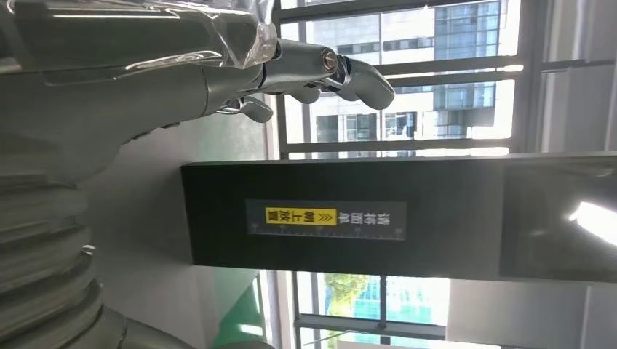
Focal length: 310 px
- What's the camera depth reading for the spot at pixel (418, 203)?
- It's roughly 30.4 cm from the lens.
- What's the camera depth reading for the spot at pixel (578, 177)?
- It's roughly 29.6 cm from the lens.
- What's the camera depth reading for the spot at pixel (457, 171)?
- It's roughly 29.5 cm from the lens.
